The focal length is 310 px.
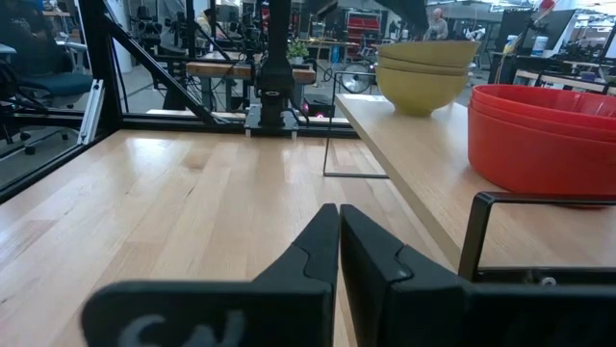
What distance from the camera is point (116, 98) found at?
26.41 inches

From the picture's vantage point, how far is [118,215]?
1.329 ft

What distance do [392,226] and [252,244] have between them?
7.66 inches

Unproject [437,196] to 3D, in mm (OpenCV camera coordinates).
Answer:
(86, 14, 206)

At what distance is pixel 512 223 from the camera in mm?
174

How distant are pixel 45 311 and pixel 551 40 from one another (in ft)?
11.792

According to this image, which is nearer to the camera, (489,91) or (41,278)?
(489,91)

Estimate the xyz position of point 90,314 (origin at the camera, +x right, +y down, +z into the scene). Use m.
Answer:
(-0.024, 0.016, 0.035)

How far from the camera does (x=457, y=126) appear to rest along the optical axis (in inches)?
15.18

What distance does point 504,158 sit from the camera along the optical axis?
0.210 meters

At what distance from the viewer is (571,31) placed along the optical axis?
2587 millimetres

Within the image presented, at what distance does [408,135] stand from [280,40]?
417 millimetres

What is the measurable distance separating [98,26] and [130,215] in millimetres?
439

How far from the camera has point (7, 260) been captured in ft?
1.034

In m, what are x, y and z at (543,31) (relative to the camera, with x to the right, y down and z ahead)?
(2.060, -1.255, 2.701)

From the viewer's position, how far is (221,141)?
695 millimetres

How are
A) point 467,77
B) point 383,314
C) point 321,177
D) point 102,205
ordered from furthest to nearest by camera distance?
1. point 321,177
2. point 102,205
3. point 467,77
4. point 383,314

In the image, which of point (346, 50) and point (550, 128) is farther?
point (346, 50)

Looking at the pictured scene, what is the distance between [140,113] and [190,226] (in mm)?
483

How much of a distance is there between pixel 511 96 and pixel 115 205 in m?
0.477

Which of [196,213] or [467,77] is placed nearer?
[467,77]

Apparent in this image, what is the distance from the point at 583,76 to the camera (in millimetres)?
2204

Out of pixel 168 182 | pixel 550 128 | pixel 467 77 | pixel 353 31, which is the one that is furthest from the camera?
pixel 353 31
